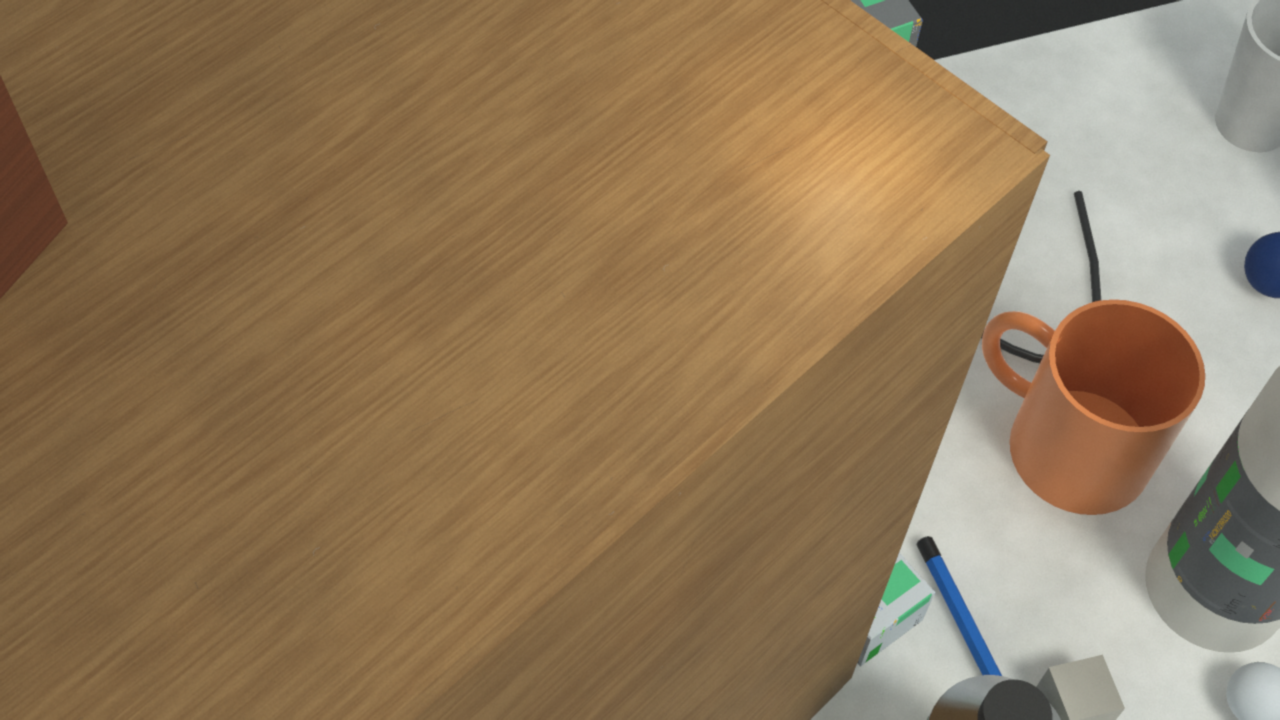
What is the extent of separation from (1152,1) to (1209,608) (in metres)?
1.771

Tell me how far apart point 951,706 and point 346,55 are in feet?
1.375

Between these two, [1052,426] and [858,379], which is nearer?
[858,379]

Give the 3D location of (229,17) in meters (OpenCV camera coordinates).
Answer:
(-0.127, -0.106, 0.508)

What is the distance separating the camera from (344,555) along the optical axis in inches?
16.29

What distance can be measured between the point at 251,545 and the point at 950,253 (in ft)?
0.699

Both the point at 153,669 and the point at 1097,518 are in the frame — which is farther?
the point at 1097,518

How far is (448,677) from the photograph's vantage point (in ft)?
1.305

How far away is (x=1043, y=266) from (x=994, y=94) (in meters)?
0.137

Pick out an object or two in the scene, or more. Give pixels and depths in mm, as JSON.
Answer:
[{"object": "ball", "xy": [1255, 692], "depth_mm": 827}]

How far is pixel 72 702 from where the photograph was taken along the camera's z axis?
39.2cm

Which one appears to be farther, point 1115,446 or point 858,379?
point 1115,446

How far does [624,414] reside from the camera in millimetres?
437

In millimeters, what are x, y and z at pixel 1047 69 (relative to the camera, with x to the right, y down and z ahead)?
(269, -192, 1083)

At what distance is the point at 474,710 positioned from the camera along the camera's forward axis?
42.2 cm

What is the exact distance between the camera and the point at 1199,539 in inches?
32.12

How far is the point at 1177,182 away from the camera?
3.400ft

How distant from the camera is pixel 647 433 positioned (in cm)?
43.5
